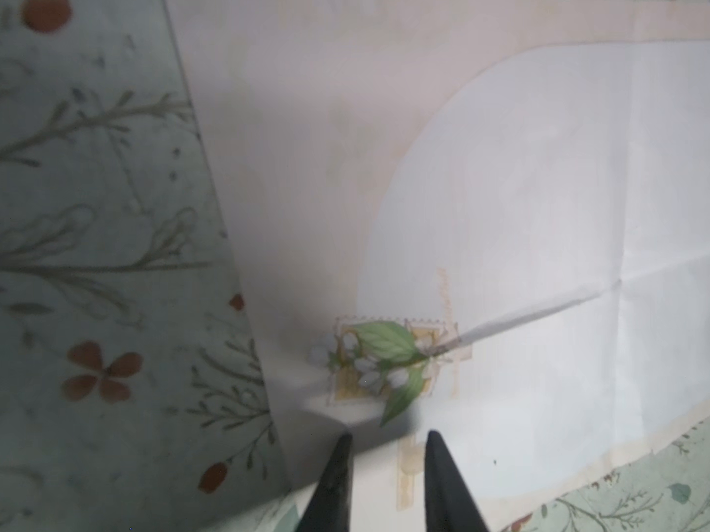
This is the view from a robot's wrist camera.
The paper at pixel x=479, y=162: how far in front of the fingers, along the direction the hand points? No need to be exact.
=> Around 0.03 m.
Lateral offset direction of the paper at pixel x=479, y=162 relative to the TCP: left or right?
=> Right.
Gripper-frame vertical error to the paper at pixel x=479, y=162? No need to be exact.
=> 0.07 m up.
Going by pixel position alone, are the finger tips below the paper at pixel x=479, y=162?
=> Yes.
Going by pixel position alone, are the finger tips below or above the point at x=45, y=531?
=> Above.
